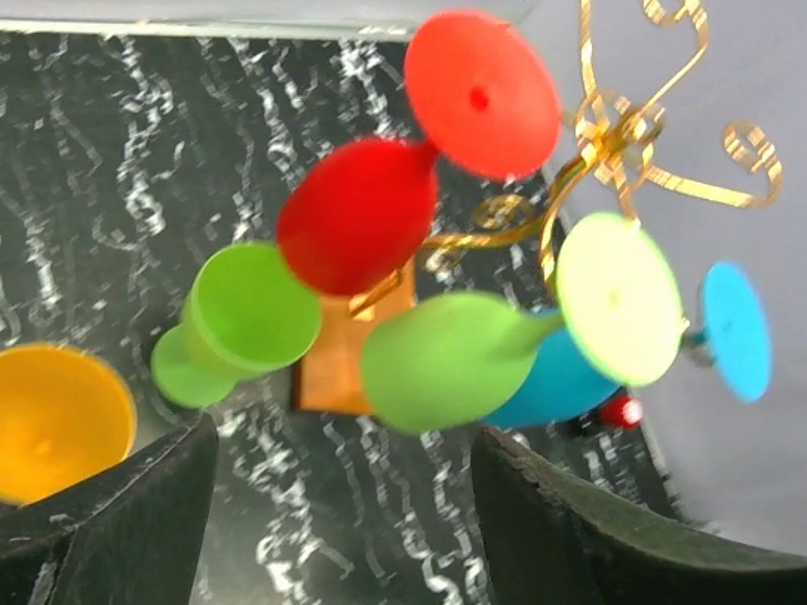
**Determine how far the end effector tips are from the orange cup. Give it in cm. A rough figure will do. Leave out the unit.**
29

